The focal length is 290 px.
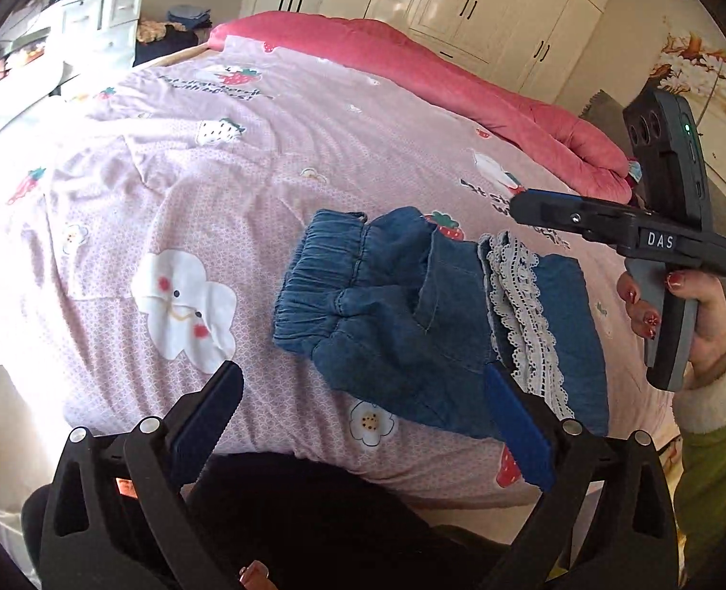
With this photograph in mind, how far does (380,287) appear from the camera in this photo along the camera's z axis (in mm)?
210

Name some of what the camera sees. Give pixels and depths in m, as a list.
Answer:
- red quilt [432,76]: 0.645 m
- pink strawberry-print bedspread [216,181]: 0.263 m

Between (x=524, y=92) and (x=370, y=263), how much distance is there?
3.083m

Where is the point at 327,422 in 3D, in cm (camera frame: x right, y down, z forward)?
(-2.3, 8.5, 18.2)

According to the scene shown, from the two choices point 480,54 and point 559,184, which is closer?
point 559,184

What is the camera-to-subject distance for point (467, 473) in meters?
0.191

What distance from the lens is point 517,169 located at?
58.1cm

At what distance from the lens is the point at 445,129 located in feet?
1.850

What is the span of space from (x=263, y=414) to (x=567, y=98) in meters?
3.454

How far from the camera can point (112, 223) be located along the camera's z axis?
194 millimetres

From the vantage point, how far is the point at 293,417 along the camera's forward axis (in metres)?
0.176

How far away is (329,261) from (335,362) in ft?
0.263

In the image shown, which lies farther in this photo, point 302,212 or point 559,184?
point 559,184

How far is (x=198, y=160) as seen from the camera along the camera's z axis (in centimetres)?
27.4

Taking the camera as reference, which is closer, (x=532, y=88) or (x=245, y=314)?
(x=245, y=314)

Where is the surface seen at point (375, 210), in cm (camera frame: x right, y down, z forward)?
(1.4, -9.5, 32.4)

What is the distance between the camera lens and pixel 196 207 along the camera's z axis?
235 mm

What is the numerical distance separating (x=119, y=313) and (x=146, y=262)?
1.93 inches
